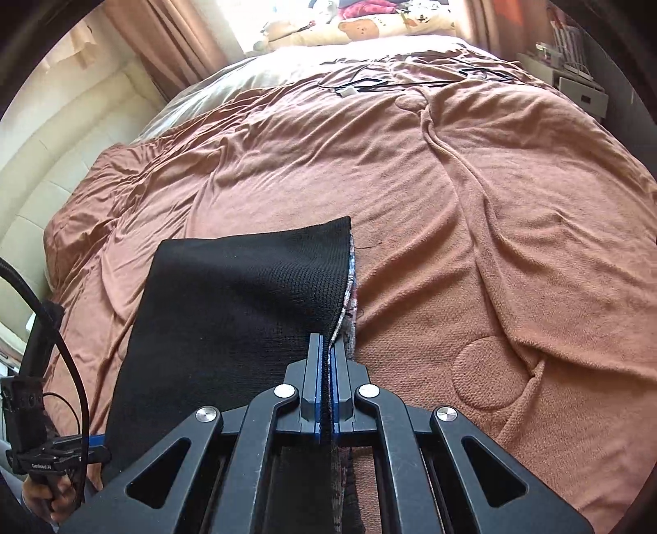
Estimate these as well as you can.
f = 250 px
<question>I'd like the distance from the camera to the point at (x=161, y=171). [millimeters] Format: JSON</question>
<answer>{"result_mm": 518}</answer>
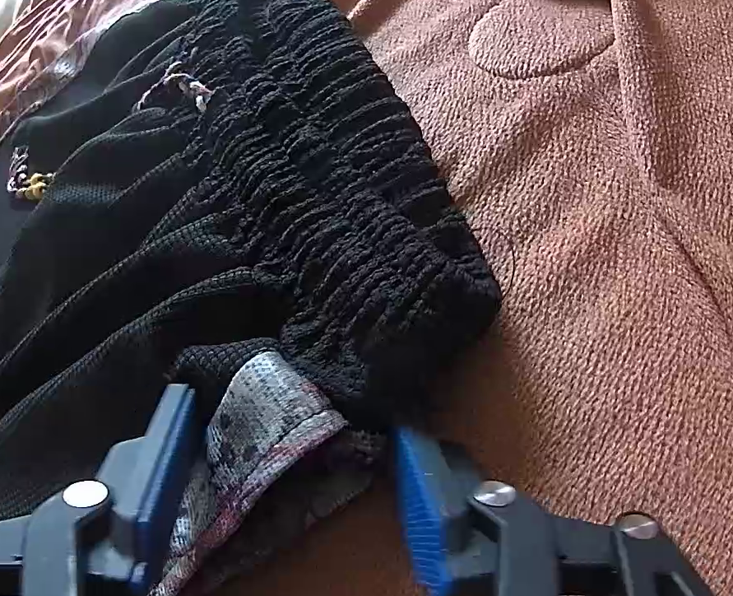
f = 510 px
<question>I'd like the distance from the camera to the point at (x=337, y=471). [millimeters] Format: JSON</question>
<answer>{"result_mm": 105}</answer>
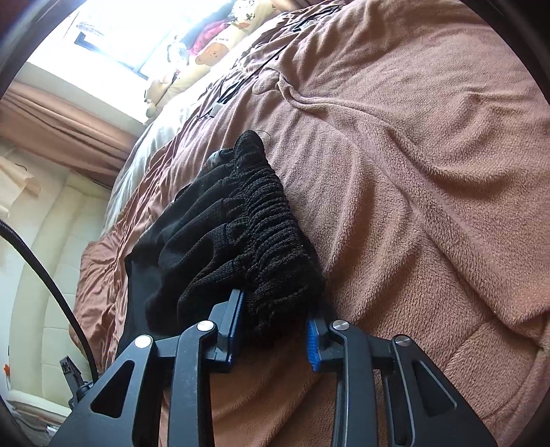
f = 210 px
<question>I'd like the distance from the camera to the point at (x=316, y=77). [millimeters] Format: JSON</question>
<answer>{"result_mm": 201}</answer>
